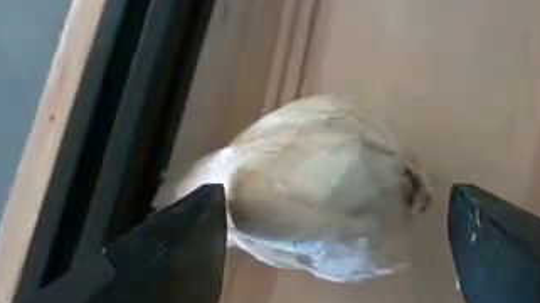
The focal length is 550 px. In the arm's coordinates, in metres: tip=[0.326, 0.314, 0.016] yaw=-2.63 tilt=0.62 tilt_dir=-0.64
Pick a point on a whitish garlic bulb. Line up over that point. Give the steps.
Whitish garlic bulb: pixel (317, 187)
Spot straight below the gripper: (344, 212)
Error right in the picture ≈ -0.004 m
Error up in the picture ≈ 0.005 m
Picture right, in the arm's axes = (cos(yaw), sin(yaw)) = (cos(-2.63), sin(-2.63)) = (-0.872, -0.490)
Picture up, in the arm's axes = (-sin(yaw), cos(yaw)) = (0.490, -0.872)
Move = error right × picture right + error up × picture up = -0.004 × (-0.872, -0.490) + 0.005 × (0.490, -0.872) = (0.006, -0.002) m
Target = tip + move = (0.326, 0.314) + (0.006, -0.002) = (0.332, 0.312) m
Distance to move = √(0.006² + (-0.002)²) = 0.006 m
Lined up before the move (within 0.02 m)? 0.006 < 0.02, so yes
